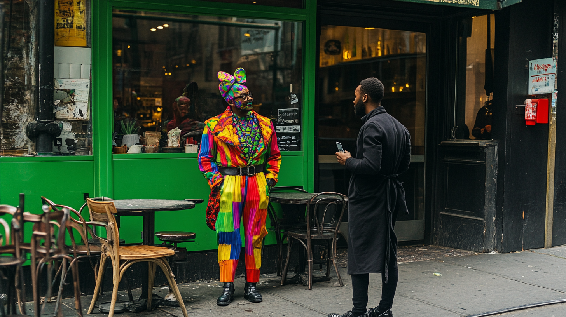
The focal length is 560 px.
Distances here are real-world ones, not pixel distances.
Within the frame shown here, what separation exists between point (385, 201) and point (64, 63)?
3274mm

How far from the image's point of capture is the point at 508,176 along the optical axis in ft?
23.2

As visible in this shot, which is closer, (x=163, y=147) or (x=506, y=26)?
(x=163, y=147)

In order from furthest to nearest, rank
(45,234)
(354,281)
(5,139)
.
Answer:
(5,139) > (354,281) > (45,234)

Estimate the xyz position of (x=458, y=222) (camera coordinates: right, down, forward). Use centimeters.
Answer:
(236, 86, 753)

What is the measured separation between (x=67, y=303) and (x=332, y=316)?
2.41m

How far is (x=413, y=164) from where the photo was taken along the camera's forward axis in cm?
776

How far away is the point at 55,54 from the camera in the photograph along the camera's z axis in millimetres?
5285

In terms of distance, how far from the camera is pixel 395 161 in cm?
436

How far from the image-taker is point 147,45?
5.76 metres

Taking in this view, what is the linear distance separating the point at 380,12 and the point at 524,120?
232 centimetres

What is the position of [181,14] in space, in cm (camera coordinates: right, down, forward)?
(-106, -151, 584)

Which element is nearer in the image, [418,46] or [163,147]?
[163,147]

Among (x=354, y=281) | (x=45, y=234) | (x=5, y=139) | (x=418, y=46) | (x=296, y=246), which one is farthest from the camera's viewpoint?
(x=418, y=46)

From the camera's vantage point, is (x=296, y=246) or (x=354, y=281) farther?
(x=296, y=246)

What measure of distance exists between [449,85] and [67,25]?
4.89m

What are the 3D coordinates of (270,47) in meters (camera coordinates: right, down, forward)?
(-0.14, -1.27, 6.39)

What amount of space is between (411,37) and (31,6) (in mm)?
4761

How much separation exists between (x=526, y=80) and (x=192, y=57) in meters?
4.25

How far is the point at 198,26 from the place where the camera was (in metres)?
5.96

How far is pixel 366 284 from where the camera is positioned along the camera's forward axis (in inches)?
171

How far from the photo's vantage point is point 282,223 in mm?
6039

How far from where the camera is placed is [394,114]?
768cm
